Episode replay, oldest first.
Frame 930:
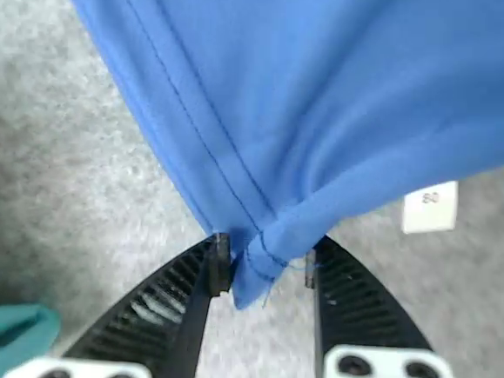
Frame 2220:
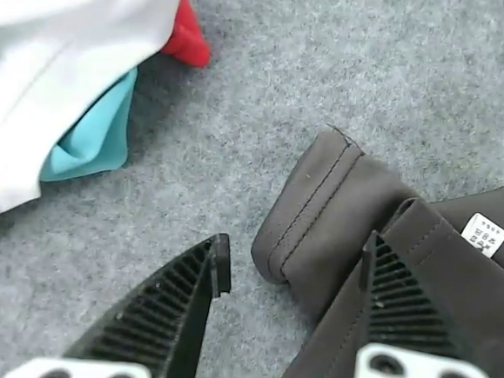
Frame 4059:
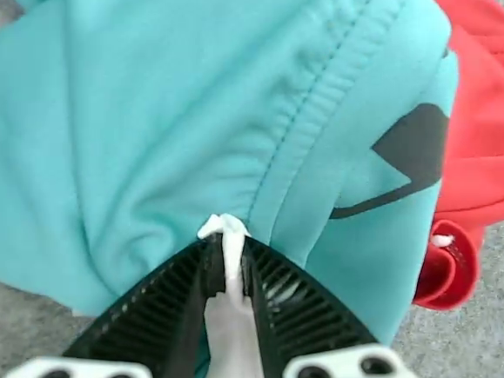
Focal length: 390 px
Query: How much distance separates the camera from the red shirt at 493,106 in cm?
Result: 15.1
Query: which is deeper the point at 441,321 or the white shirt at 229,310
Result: point at 441,321
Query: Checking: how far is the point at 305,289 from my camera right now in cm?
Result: 9.8
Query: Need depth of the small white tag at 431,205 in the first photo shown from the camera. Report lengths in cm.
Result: 13.2
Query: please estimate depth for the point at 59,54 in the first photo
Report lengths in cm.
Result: 11.7
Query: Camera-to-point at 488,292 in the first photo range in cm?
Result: 14.4
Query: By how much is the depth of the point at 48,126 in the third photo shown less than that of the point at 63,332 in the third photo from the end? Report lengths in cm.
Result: 3.9
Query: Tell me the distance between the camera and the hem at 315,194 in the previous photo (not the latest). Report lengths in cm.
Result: 15.6
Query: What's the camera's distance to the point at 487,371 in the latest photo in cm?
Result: 20.6
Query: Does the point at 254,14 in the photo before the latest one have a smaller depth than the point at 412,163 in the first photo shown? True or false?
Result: False
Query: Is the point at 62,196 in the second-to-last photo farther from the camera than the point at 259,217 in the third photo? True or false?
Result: True
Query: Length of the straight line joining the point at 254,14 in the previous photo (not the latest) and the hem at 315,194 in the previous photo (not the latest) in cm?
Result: 8.1
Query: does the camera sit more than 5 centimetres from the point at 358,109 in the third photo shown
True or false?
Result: True
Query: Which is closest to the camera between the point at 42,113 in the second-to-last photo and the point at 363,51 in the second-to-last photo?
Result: point at 42,113 in the second-to-last photo
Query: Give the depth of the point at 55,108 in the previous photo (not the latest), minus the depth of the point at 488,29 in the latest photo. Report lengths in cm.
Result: -3.9
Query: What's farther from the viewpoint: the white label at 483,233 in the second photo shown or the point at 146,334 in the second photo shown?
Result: white label at 483,233 in the second photo shown
